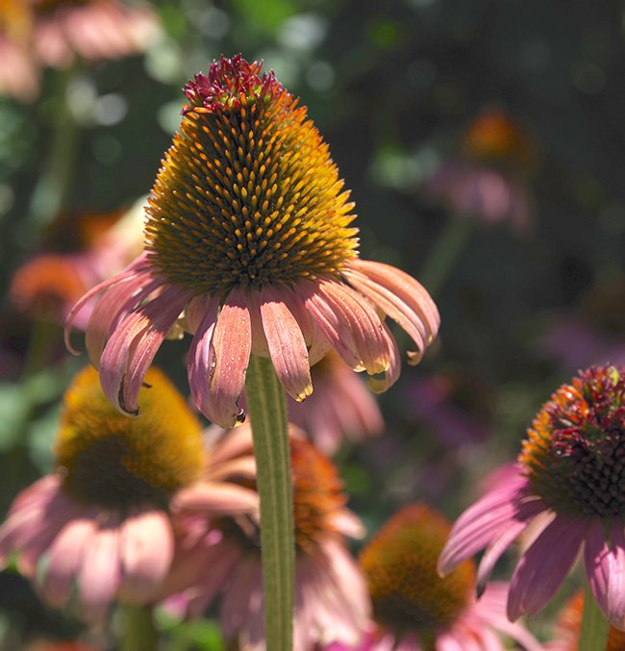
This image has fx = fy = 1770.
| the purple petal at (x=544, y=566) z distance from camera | 12.1in |
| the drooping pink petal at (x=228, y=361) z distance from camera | 11.0in |
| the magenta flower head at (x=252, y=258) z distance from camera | 11.9in |
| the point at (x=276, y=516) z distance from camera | 11.8in |
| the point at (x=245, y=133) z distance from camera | 12.0in |
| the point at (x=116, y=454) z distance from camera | 15.3in |
